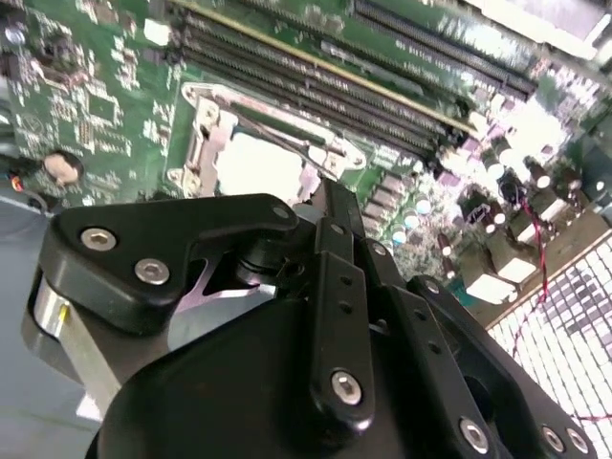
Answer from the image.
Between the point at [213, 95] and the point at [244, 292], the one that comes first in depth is the point at [244, 292].
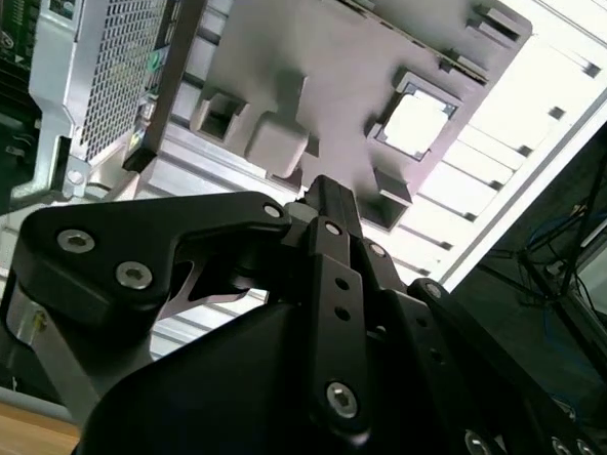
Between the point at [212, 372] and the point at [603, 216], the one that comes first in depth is the point at [212, 372].
